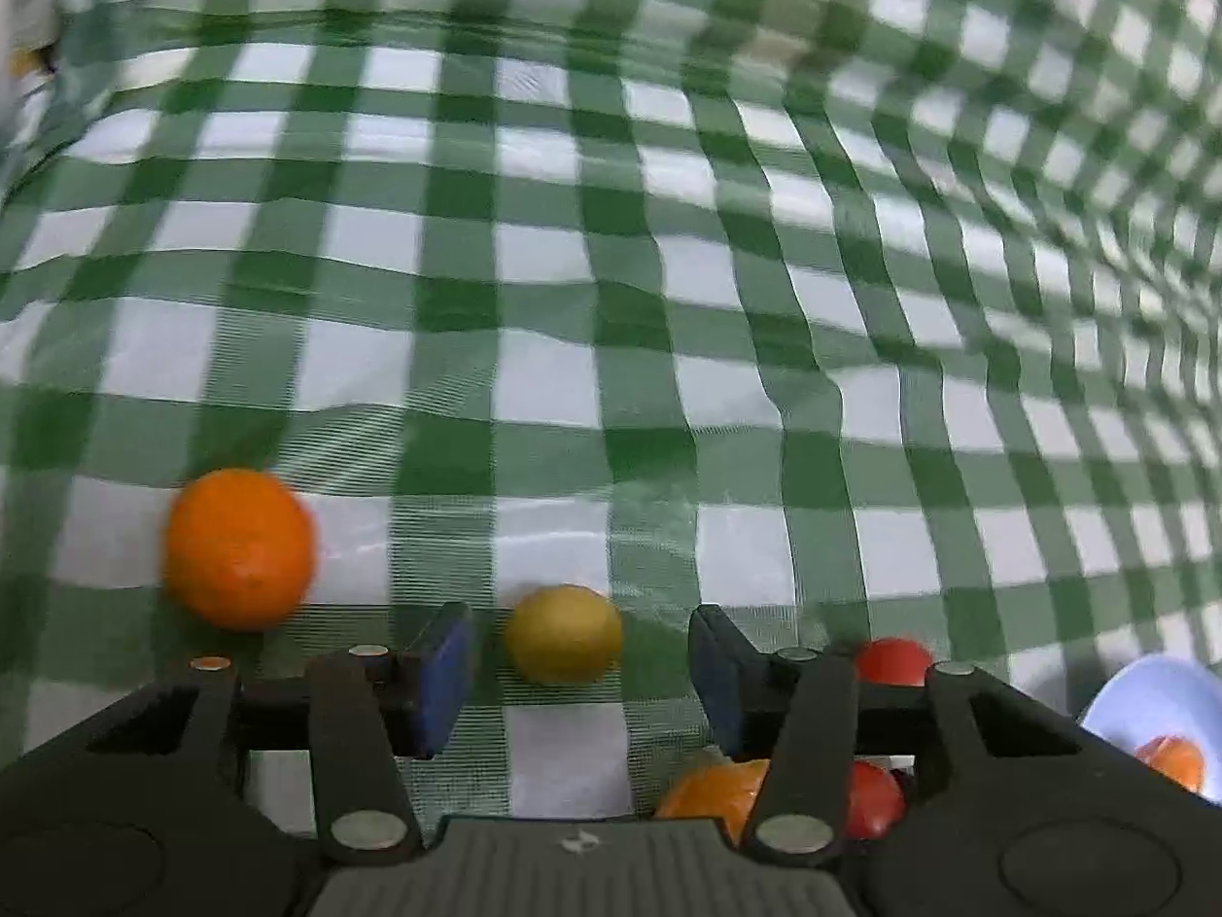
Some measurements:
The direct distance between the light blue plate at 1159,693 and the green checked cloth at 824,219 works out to 10.5 inches.
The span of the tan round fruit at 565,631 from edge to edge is 1.2 inches.
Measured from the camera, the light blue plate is 8.6 inches away.
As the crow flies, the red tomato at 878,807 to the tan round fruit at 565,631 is 3.8 inches.
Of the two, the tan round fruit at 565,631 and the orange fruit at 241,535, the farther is the tan round fruit.
